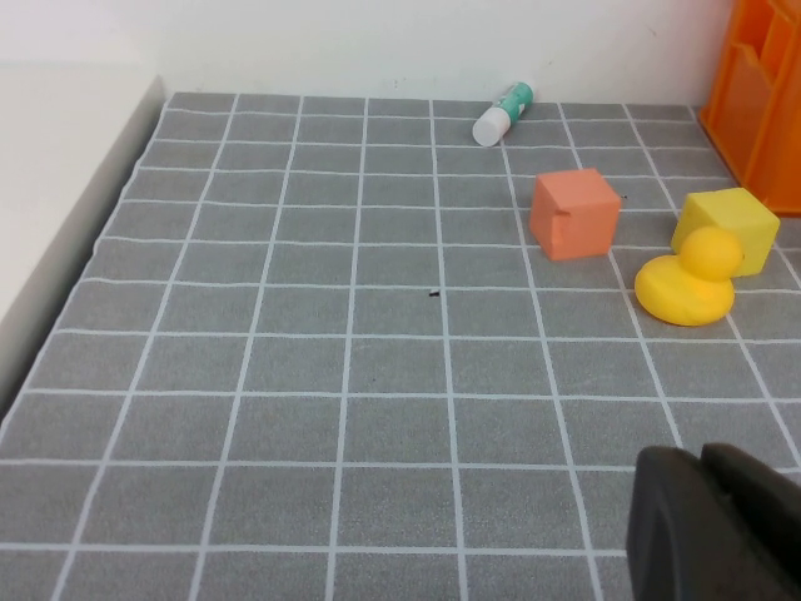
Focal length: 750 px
Query: Compared to 0.05 meters, is the yellow duck at x=685, y=288 wider?
Result: nope
Query: I'm curious how wide the orange cube at x=573, y=207 is.
Result: about 0.049 meters
Query: Length of the yellow duck at x=685, y=288 (longest side)?
Result: about 0.052 meters
Query: Where along the depth axis is the orange cube at x=573, y=207, counting from the camera?
Result: about 0.407 meters
